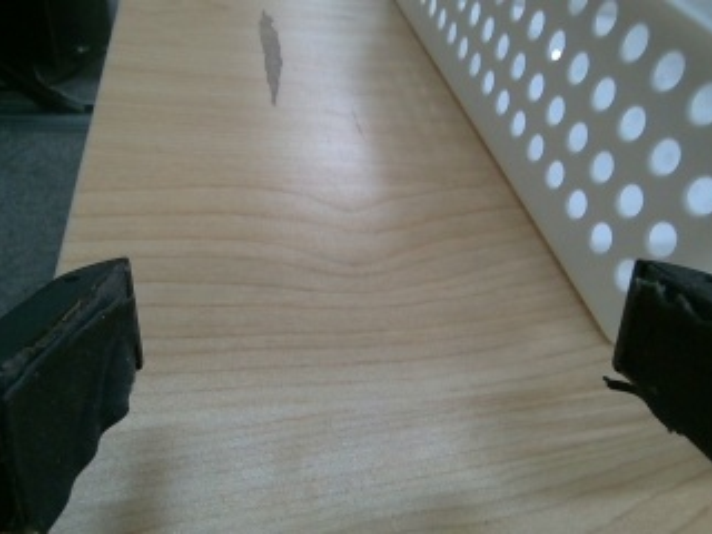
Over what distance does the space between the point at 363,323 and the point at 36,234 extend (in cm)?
102.0

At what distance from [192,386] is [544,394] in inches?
3.71

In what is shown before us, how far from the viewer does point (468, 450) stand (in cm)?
12.1

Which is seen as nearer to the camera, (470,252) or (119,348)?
(119,348)

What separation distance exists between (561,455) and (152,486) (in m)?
0.099

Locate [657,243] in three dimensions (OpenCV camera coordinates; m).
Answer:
(0.079, -0.006, 0.131)

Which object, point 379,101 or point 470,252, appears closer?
point 470,252

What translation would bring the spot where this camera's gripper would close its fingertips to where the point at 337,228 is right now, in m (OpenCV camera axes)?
(-0.010, -0.019, 0.049)

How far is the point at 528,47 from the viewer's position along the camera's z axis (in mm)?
175

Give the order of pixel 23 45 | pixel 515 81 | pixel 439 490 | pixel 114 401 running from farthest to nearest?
pixel 23 45 → pixel 515 81 → pixel 439 490 → pixel 114 401

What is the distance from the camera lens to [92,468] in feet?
0.325

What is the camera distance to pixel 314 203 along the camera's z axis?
0.548ft

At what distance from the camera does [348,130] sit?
20.0 cm

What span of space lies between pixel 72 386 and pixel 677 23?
147 millimetres

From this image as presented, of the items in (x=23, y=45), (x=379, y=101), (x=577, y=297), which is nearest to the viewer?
(x=577, y=297)

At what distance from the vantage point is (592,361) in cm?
14.7

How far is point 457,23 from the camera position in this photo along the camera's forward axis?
223 mm

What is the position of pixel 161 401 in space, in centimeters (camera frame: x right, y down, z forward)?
(-4.6, 3.2, 11.2)

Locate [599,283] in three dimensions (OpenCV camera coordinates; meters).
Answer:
(0.074, 0.005, 0.153)

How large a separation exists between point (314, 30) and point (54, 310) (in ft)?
0.768

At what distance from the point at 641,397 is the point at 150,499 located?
9.7cm

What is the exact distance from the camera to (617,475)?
12.5cm

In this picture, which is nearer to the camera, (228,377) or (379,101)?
(228,377)

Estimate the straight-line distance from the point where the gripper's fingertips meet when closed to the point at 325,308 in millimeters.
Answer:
30

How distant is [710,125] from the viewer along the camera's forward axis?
11.3cm

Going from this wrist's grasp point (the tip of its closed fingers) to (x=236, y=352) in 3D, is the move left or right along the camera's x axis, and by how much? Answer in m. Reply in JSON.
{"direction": "left", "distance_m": 0.035}

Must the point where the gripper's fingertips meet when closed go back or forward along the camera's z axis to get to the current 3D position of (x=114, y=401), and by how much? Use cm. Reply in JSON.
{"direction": "back", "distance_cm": 3.6}
